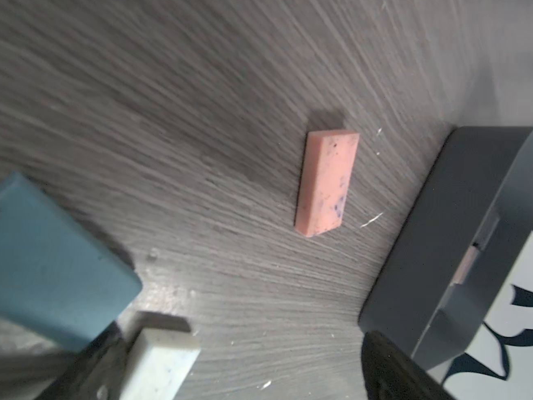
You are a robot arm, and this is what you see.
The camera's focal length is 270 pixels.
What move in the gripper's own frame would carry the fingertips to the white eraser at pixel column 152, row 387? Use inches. left: 1.2, down: 0.7 and back: 0.1
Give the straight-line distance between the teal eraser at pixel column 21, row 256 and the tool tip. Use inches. 2.8
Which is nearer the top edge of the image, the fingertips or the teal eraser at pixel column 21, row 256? the teal eraser at pixel column 21, row 256
